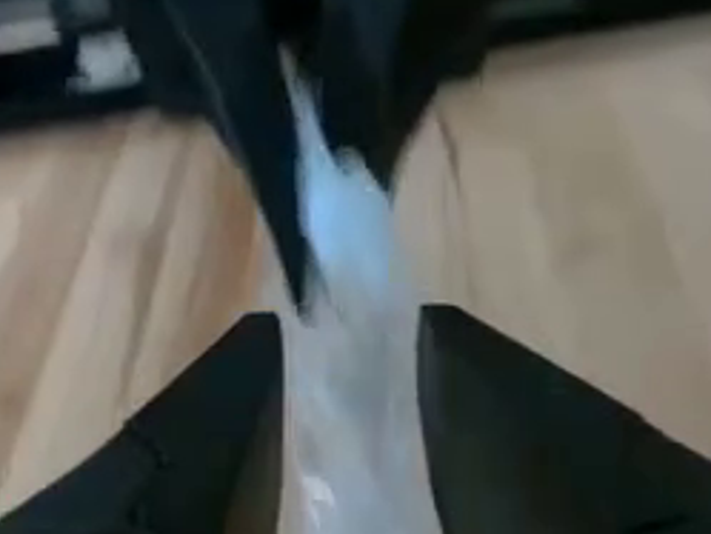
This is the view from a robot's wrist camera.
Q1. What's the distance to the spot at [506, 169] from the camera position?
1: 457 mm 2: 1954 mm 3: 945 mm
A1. 1: 457 mm

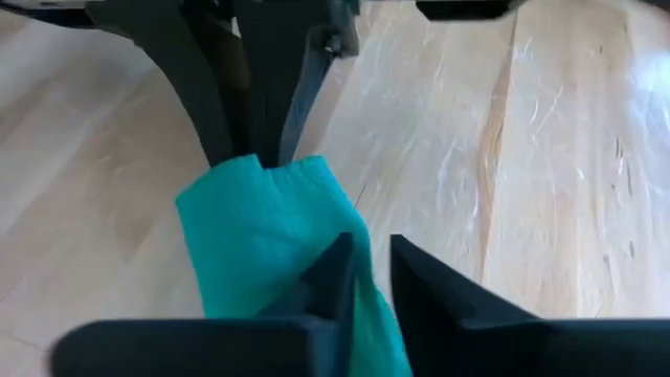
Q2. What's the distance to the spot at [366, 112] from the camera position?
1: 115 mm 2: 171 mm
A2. 2: 171 mm

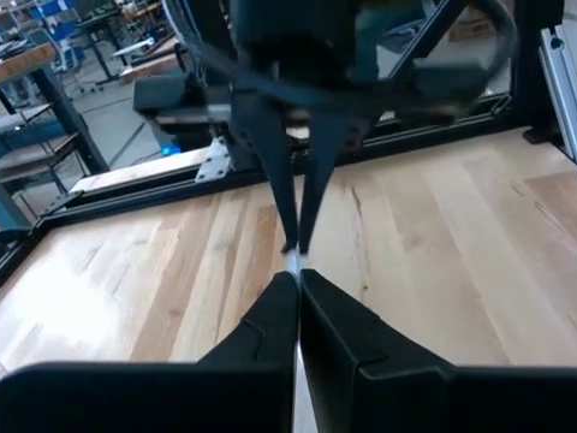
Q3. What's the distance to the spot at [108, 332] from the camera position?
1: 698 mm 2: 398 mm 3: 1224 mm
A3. 2: 398 mm

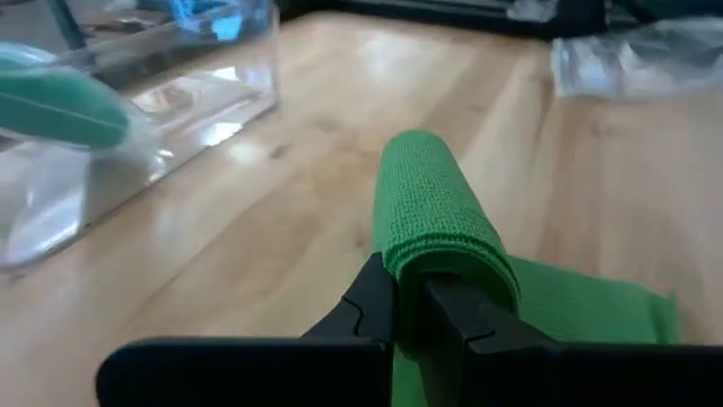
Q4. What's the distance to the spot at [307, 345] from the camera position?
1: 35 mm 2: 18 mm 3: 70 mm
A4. 1: 35 mm

